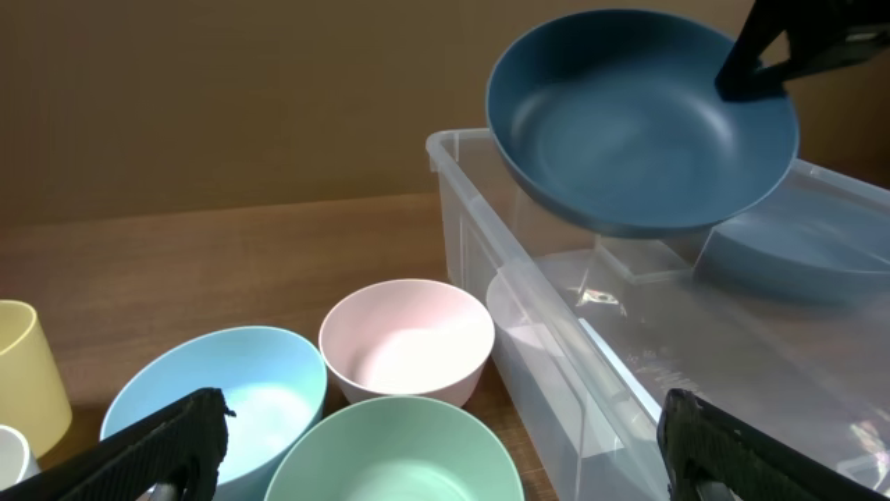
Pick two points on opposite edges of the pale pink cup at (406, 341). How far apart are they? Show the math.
Physical size ≈ 11.7 cm
Edges: (319, 339), (492, 344)
Size in pixels = √((492 - 319)² + (344 - 339)²) = 173 px
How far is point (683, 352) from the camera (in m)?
0.354
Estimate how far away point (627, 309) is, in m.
0.402
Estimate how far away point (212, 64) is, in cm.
49.5
